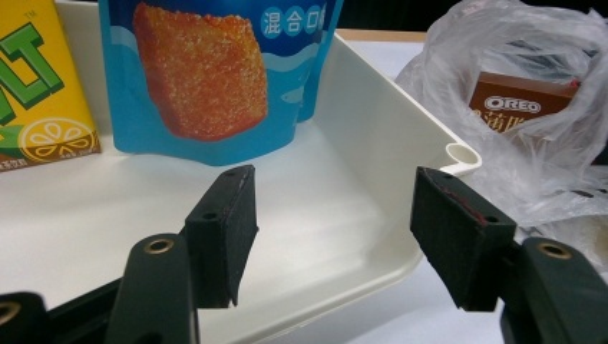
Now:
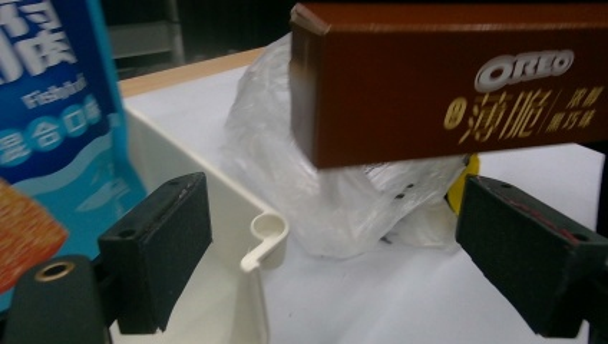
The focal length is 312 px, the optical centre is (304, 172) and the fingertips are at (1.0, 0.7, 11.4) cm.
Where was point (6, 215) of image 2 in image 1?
[248, 76]
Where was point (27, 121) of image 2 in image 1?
[288, 6]
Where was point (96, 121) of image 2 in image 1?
[320, 28]
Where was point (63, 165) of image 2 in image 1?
[291, 54]
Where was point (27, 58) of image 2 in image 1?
out of view
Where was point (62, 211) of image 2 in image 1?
[273, 93]
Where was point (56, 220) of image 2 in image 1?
[267, 98]
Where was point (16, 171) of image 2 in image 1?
[268, 43]
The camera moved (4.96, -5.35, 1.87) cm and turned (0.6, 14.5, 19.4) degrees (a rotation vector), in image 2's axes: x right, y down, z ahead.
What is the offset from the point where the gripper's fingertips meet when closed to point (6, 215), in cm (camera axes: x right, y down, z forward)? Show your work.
Match in image 1: (248, 76)
Lens distortion: small
With the camera's turn undone = (248, 76) rotated by (-0.6, -14.5, -19.4) degrees = (130, 111)
Disparity in x = 130 − 6 = 124 px
Pixels from centre = 130 − 304 = -174 px
Depth = (focal length × move right − pixels from centre × move ahead) / disparity = (312 × 4.96 − (-174) × 1.87) / 124 = (1547.52 − (-325.38)) / 124 = 1872.9 / 124 = 15.1 cm
Right of the camera = (x − centre x) × depth / focal length = (6 − 304) × 15.1 / 312 = -14.4 cm
Down from the camera = (y − centre y) × depth / focal length = (215 − 172) × 15.1 / 312 = 2.1 cm
From the fingertips = (right, down, depth) − fingertips = (-14.4, 2.1, 15.1) − (1.0, 0.7, 11.4) = (-15.4, 1.4, 3.7) cm
Would closing now pinch that exact spot? no
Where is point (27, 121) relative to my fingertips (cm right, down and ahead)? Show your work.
Match in image 1: (288, 6)
Lens distortion: small
With the camera's turn undone = (288, 6) rotated by (-0.6, -14.5, -19.4) degrees = (149, 28)
Disparity in x = 149 − 27 = 122 px
Pixels from centre = 149 − 304 = -155 px
Depth = (focal length × move right − pixels from centre × move ahead) / disparity = (312 × 4.96 − (-155) × 1.87) / 122 = (1547.52 − (-289.85)) / 122 = 1837.37 / 122 = 15.1 cm
Right of the camera = (x − centre x) × depth / focal length = (27 − 304) × 15.1 / 312 = -13.4 cm
Down from the camera = (y − centre y) × depth / focal length = (121 − 172) × 15.1 / 312 = -2.5 cm
From the fingertips = (right, down, depth) − fingertips = (-13.4, -2.5, 15.1) − (1.0, 0.7, 11.4) = (-14.4, -3.2, 3.7) cm
Would closing now pinch that exact spot? no
